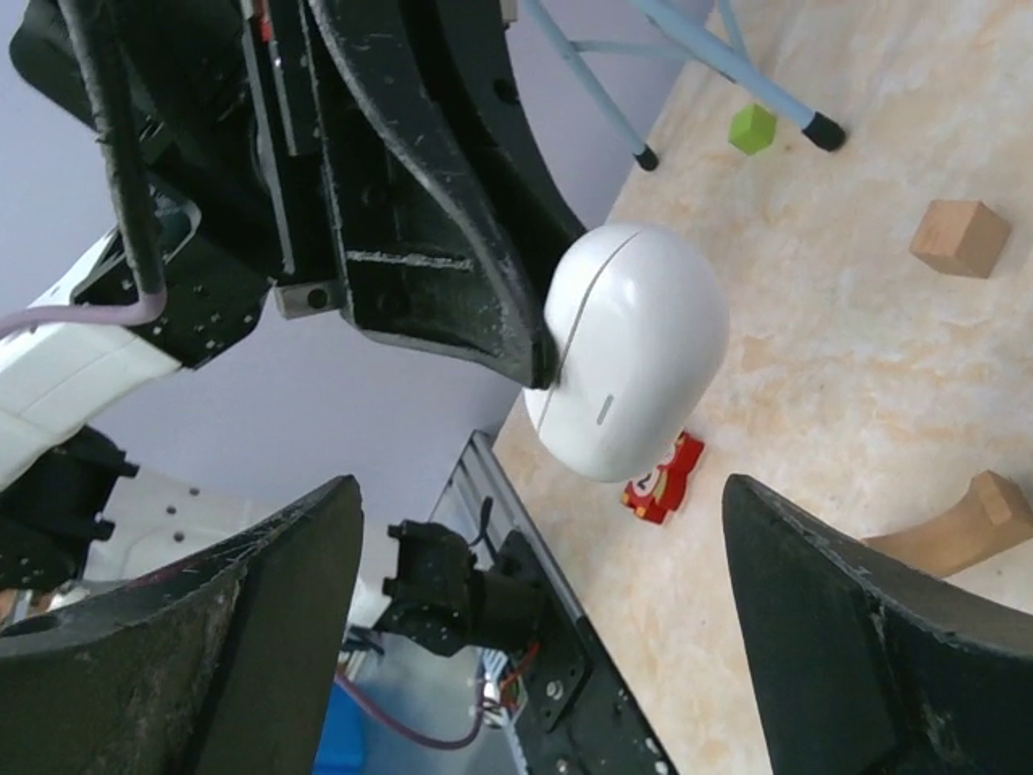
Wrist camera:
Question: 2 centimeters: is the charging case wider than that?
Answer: yep

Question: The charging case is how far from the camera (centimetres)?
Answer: 13

